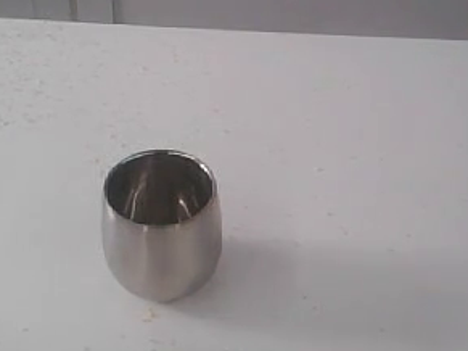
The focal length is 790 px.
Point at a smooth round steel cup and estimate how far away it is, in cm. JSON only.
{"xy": [161, 202], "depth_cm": 50.1}
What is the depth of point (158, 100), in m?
0.649
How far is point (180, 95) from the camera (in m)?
0.654
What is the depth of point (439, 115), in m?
0.631
